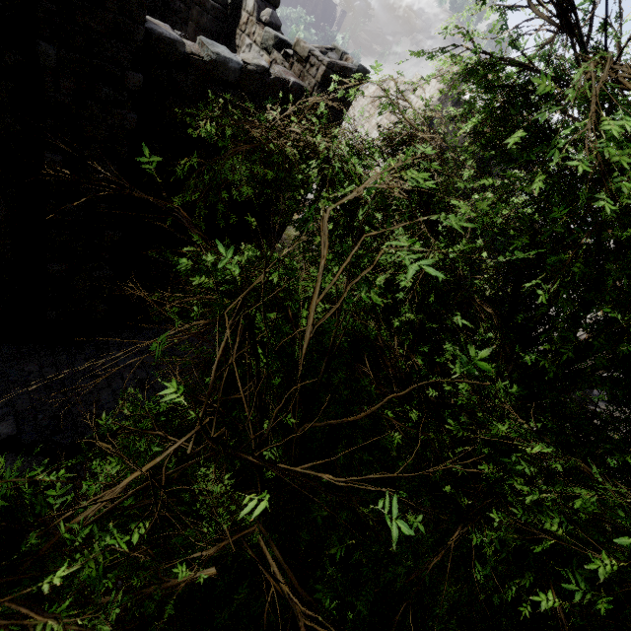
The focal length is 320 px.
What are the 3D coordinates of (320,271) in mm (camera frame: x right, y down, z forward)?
(25, -205, 1473)

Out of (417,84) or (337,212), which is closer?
(337,212)

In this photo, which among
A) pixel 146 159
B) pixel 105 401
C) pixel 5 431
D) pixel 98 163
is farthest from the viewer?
pixel 105 401

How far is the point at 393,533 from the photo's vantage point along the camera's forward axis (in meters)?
1.05

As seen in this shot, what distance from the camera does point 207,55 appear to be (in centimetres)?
607

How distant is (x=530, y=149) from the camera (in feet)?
7.08

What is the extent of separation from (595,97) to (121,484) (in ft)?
9.47

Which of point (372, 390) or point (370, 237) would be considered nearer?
point (372, 390)

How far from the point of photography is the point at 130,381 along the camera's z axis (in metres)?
9.27

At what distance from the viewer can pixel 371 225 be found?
4652 millimetres

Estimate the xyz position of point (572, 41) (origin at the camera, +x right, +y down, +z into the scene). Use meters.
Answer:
(1.71, -1.82, 2.10)

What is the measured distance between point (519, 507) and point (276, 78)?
8525 millimetres

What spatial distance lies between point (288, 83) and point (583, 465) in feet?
28.1

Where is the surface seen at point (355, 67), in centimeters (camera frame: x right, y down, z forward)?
(95, -592, 753)

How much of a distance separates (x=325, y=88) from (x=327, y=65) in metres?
0.45

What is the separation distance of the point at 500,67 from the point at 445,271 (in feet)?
9.31

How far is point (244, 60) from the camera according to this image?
6715 mm

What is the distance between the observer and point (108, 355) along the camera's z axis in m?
9.45

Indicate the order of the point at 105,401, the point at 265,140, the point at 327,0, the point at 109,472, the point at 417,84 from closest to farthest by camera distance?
the point at 109,472 → the point at 265,140 → the point at 105,401 → the point at 417,84 → the point at 327,0

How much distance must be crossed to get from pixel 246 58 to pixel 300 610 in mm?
8743

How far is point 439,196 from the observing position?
4984 mm

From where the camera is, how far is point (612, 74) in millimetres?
1968

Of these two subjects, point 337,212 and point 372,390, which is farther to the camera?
point 337,212
